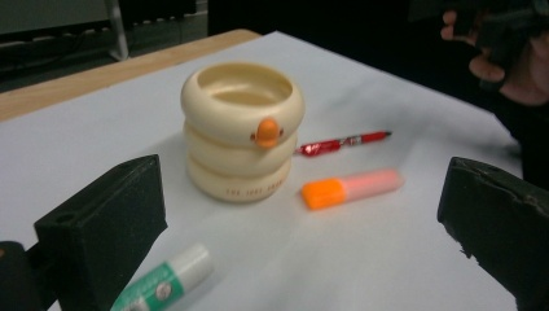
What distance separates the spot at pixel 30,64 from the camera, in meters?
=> approx. 1.532m
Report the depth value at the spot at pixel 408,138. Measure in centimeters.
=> approx. 39.0cm
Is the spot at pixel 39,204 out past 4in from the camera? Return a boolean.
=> true
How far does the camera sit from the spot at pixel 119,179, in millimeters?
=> approx. 71mm
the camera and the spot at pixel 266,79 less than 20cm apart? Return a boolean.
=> false
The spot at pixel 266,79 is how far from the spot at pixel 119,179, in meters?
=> approx. 0.213m
